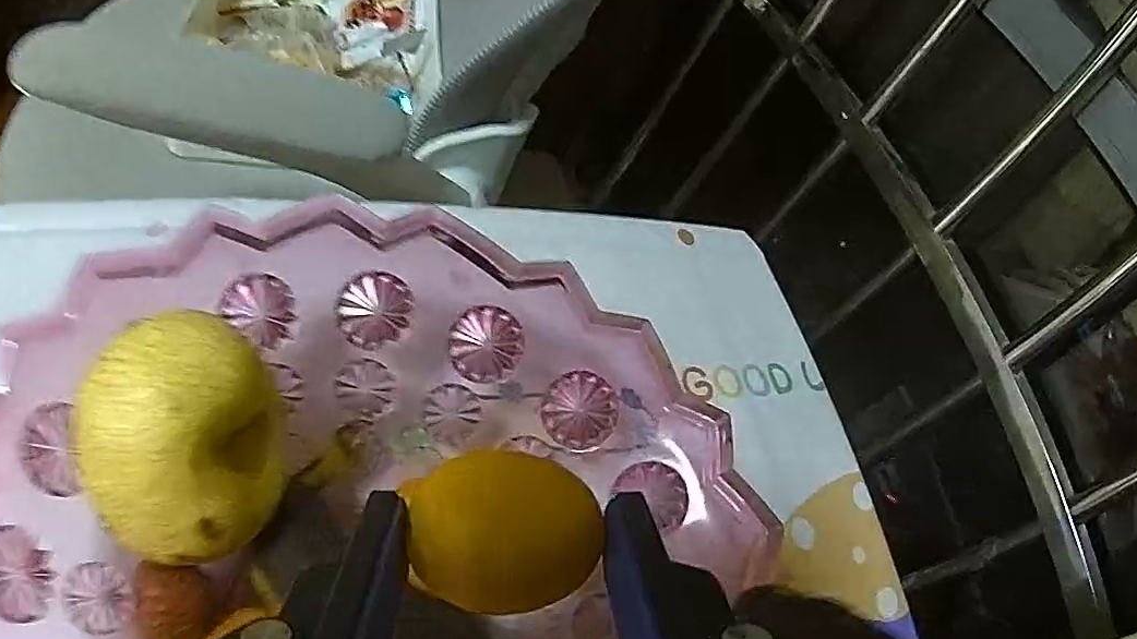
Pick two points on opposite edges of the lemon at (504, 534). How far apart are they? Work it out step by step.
Real size ≈ 3.0 cm
Edges: (492, 448), (516, 614)
Size in the image = sqrt((516 - 492)^2 + (614 - 448)^2) = 168 px
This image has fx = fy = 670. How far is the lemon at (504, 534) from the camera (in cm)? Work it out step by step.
Depth = focal length * real size / size in the image = 670 * 3.0 / 168 = 12.0 cm
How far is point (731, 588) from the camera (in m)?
0.214
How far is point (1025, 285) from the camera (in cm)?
36.2
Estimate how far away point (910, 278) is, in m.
0.449
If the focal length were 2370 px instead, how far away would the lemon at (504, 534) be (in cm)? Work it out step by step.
Depth = focal length * real size / size in the image = 2370 * 3.0 / 168 = 42.3 cm
